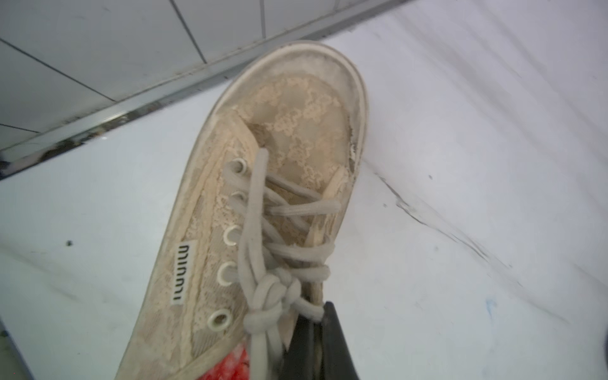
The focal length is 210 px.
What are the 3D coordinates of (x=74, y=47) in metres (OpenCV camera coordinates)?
(-0.136, -0.077, 0.122)

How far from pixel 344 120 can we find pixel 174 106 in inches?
4.50

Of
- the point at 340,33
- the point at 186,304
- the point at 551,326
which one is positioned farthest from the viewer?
the point at 551,326

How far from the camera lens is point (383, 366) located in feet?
0.532

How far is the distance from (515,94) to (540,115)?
32mm

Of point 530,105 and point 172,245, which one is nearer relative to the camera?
point 172,245

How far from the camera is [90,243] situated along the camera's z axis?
0.131 m

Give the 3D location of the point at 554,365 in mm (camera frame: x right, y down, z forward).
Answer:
(218, 148, 190)

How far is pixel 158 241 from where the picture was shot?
13.7 centimetres

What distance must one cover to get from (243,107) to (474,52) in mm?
207

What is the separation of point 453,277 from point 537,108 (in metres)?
0.170

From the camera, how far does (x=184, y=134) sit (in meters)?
0.144

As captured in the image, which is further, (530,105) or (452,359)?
(530,105)

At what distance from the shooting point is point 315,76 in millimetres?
127

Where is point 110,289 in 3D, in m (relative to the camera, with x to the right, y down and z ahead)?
(-0.124, 0.057, 0.132)

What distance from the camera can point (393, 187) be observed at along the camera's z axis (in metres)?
0.169

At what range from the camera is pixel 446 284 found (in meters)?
0.174

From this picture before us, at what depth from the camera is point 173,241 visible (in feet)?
0.405

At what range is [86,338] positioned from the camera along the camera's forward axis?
0.128 m

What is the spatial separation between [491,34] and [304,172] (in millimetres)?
220

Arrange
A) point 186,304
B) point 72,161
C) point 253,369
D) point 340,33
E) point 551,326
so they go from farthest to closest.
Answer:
point 551,326 > point 340,33 > point 72,161 > point 186,304 > point 253,369

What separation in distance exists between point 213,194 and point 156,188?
0.051m

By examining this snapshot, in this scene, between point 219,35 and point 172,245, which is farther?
point 219,35
